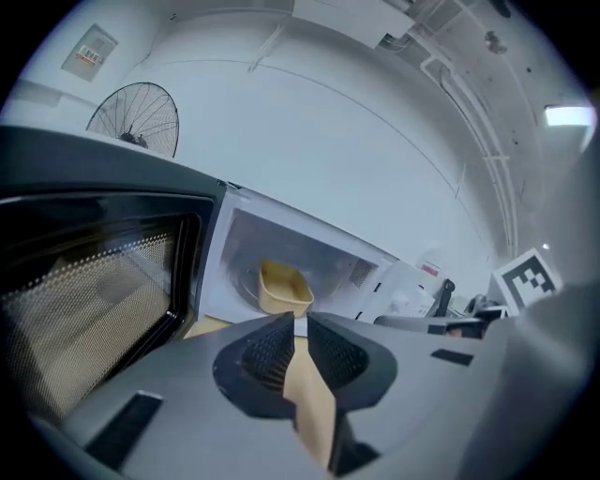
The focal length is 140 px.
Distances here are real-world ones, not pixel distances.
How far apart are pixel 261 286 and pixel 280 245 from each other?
248 millimetres

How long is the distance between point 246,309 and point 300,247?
0.301 m

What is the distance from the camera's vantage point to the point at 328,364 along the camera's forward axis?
3.04 inches

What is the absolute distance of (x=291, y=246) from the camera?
0.502 meters

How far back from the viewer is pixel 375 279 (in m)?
0.278

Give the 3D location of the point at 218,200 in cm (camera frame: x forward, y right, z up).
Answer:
(15.7, -9.9, 5.0)

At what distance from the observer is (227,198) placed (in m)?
0.179

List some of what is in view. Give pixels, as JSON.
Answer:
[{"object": "white wall", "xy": [327, 141]}]

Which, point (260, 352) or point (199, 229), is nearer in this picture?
point (260, 352)

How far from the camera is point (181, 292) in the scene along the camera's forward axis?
0.151 metres

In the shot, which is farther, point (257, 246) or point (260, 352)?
point (257, 246)

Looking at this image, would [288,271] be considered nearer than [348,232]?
No

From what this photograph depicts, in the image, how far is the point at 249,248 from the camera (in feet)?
1.552

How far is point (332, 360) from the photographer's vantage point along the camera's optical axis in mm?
74

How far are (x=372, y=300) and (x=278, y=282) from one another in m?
0.238

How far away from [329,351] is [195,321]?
25.1 centimetres

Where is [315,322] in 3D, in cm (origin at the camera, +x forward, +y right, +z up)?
(9.4, 1.1, -5.9)

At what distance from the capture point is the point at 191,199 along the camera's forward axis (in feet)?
0.356
